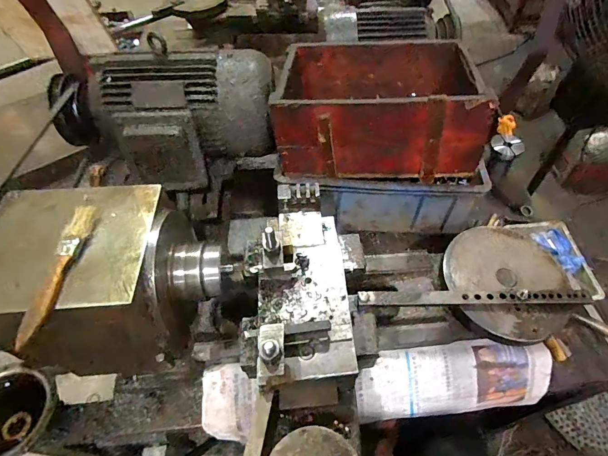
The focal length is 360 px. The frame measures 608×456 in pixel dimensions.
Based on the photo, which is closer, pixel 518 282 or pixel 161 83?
pixel 518 282

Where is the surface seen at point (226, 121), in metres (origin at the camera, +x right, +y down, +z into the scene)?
(-0.135, -0.190, 0.662)

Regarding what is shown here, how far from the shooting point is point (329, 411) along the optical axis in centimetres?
42.3

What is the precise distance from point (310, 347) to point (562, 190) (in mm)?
2184

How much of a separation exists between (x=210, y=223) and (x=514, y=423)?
3.789 ft

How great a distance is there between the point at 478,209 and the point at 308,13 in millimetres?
799

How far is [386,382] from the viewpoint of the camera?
1.833 feet

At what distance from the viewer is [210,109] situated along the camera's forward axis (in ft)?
2.10

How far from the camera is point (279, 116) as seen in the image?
0.64 meters

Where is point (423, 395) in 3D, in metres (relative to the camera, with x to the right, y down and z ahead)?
(0.189, 0.263, 0.554)

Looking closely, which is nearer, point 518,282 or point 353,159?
point 518,282

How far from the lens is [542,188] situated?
2007 mm

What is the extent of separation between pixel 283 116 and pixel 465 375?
0.52 meters

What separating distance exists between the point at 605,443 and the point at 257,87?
1.54 m

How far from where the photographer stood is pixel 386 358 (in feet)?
1.87

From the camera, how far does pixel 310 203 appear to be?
605 mm

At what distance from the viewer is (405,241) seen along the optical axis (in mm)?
764

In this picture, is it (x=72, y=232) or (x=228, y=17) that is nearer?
(x=72, y=232)

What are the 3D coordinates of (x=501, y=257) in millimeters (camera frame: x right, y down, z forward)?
(316, 48, 551)

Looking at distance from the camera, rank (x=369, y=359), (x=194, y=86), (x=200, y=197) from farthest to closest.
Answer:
1. (x=200, y=197)
2. (x=194, y=86)
3. (x=369, y=359)

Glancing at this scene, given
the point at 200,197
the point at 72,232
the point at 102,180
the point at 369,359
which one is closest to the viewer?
the point at 72,232

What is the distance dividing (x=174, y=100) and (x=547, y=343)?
737mm

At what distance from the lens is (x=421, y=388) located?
1.820 feet
